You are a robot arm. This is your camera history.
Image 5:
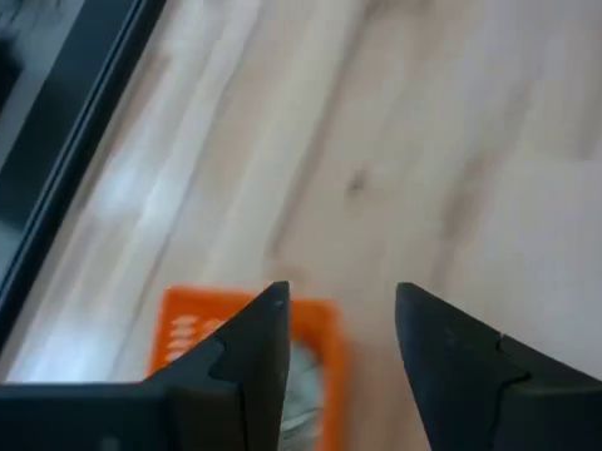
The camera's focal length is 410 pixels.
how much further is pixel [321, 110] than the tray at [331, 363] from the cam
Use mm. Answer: 113 millimetres behind.
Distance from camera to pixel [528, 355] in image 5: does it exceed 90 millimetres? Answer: no
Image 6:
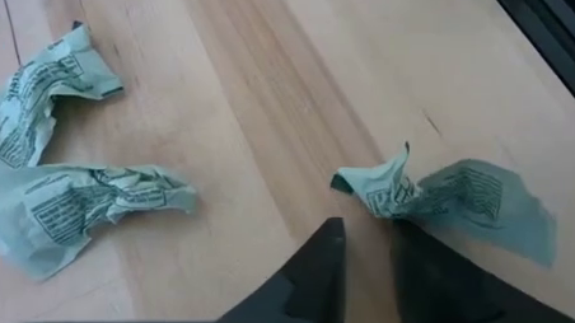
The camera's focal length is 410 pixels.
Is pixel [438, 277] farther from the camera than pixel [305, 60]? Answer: no
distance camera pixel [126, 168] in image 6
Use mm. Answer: Close to 114 millimetres.
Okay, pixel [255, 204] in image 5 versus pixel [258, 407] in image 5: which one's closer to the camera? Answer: Pixel [258, 407] in image 5 sits closer.
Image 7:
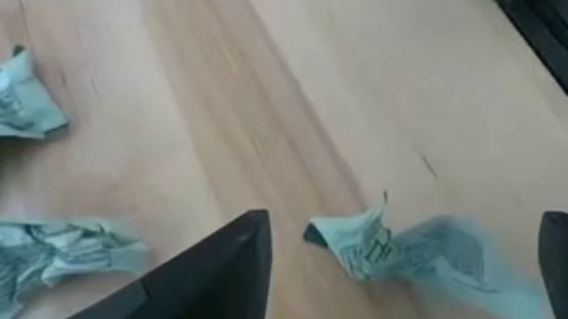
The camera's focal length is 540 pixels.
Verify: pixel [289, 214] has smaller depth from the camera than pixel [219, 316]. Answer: no
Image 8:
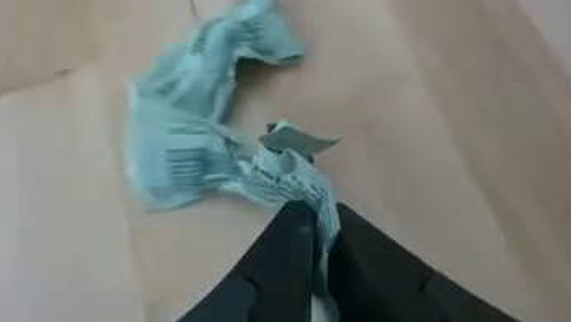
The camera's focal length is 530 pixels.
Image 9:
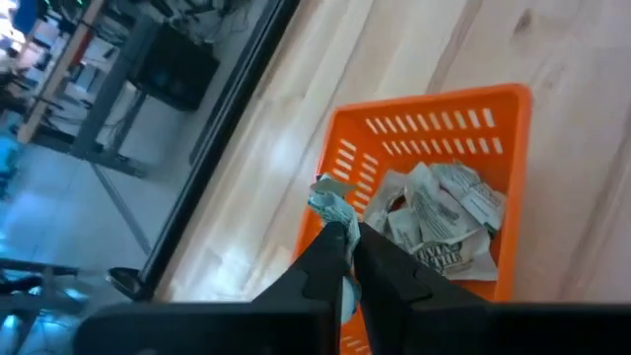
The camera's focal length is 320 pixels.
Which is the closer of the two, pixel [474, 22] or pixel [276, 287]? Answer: Pixel [276, 287] is nearer.
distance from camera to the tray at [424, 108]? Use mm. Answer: Looks like 174 millimetres.
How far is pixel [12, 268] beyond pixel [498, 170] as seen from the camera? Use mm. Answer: Pixel [12, 268] is farther by 2328 millimetres.
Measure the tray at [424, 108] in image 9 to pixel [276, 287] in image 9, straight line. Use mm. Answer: My estimate is 142 millimetres.
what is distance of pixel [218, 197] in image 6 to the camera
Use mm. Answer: 119 millimetres.
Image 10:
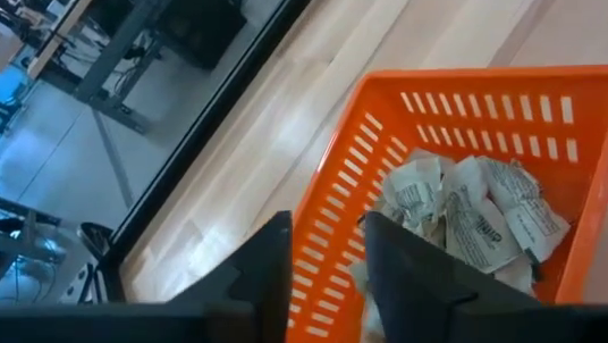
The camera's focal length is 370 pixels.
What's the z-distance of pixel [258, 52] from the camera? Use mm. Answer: Maybe 383 millimetres.
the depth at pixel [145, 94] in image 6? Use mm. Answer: Looks like 133 millimetres.
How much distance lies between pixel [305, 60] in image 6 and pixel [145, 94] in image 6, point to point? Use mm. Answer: I'd say 51 millimetres.
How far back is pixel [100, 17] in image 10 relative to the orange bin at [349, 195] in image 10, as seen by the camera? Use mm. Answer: Estimated 2155 millimetres.
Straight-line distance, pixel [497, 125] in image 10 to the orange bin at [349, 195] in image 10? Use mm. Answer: About 77 millimetres.
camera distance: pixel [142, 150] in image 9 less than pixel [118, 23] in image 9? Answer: no
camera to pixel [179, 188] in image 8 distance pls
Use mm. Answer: Approximately 143 millimetres.
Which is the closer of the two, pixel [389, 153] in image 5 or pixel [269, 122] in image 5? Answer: That would be pixel [389, 153] in image 5.
